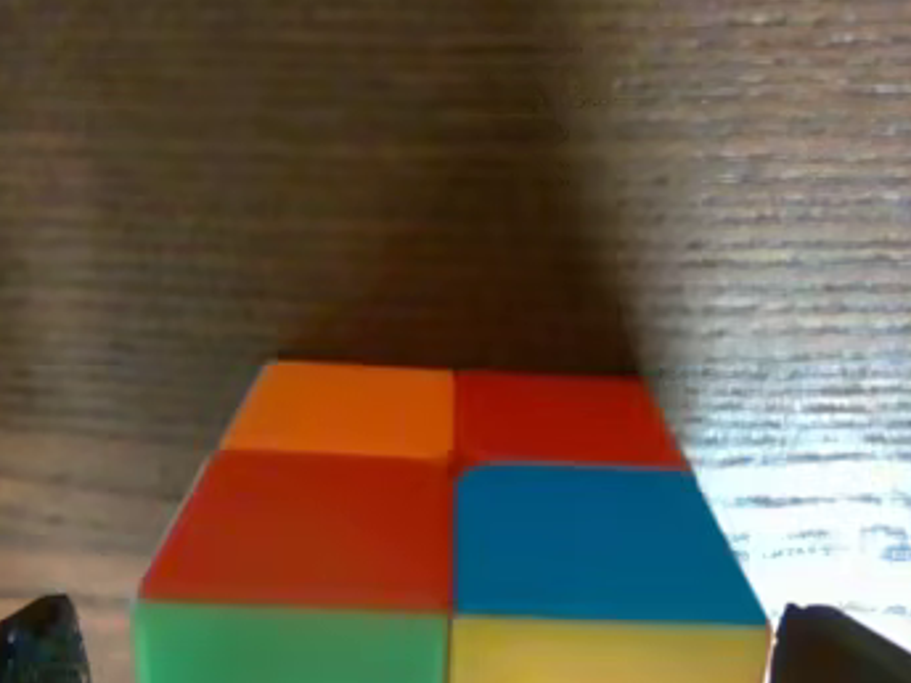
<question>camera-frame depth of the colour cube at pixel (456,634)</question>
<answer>2.6 inches</answer>
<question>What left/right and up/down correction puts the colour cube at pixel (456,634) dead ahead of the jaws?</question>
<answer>0.1 inches right and 0.9 inches up</answer>
